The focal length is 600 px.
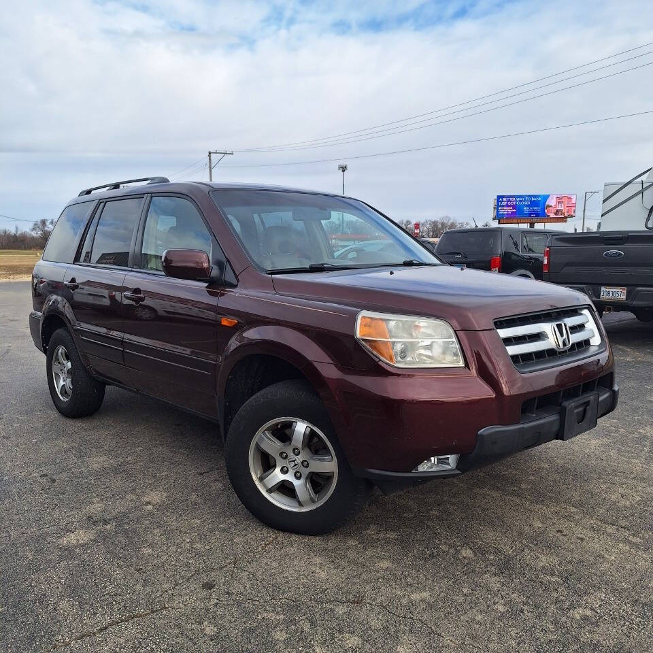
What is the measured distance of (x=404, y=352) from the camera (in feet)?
8.43

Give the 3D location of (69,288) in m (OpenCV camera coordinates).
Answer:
(-2.06, -0.30, 4.81)

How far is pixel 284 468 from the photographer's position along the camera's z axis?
9.71 ft

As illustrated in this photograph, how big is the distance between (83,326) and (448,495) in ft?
9.84

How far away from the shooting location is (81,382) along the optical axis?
4777mm

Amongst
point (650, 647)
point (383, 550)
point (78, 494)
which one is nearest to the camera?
point (650, 647)

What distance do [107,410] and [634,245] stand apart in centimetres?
654

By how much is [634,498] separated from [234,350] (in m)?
2.37

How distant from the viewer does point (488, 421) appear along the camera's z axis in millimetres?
2510

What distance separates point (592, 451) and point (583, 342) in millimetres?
1359

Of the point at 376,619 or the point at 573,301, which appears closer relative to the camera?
the point at 376,619

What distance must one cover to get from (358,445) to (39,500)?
200cm

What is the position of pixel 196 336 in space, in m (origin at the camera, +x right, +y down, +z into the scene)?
(-0.75, 0.06, 3.46)

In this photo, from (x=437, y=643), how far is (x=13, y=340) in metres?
8.99

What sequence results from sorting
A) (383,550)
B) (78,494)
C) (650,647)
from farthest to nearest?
1. (78,494)
2. (383,550)
3. (650,647)

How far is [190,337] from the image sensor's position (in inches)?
138

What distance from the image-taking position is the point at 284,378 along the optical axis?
10.4ft

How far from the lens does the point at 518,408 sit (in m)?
2.58

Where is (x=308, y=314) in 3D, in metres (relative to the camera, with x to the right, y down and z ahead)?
(-0.08, -0.06, 2.83)

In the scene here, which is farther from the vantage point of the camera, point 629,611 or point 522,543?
point 522,543

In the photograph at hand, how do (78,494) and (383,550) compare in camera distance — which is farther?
(78,494)

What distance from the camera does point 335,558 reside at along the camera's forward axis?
2746 millimetres

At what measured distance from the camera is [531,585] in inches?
99.0
